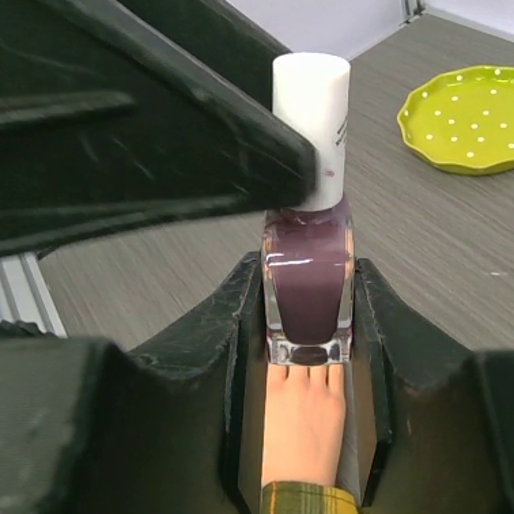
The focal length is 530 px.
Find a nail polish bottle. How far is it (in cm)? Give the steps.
Position in the image: (307, 248)
Edge pixels: (307, 53), (307, 363)
Size in pixels = 363 − 53 = 310 px
Real size ≈ 6.7 cm
Depth = focal length × real size / size in pixels = 530 × 6.7 / 310 = 11.5 cm
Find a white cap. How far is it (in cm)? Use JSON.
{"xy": [310, 82], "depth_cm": 10.1}
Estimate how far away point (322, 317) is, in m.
0.11
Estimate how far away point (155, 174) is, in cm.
9.7
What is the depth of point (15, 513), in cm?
2.9
